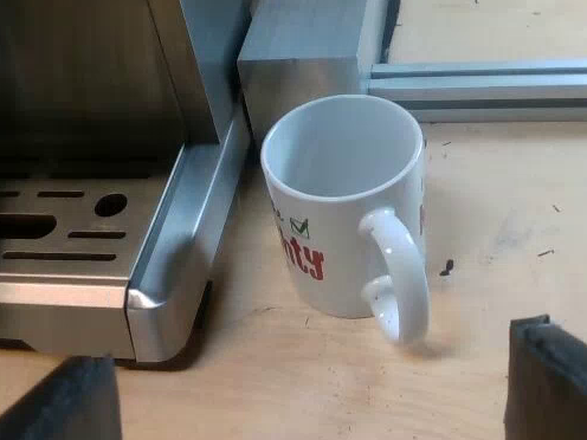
How far back from the lens is pixel (328, 323)? Tell me briefly. Depth: 40.1 cm.
Between pixel (576, 376) and pixel (328, 323), how far is it? Tell me briefly. 31.4 cm
Find how much deeper pixel (276, 311) is than pixel (576, 376) in this image. Tell me briefly. Looks like 32.2 cm.
Estimate the distance that separates pixel (223, 227) and pixel (276, 311). Tell me briefly. 6.2 cm or so.
Seen from the camera, which is farther off, pixel (389, 280) or pixel (223, 227)? Tell me briefly. Pixel (223, 227) is more distant.
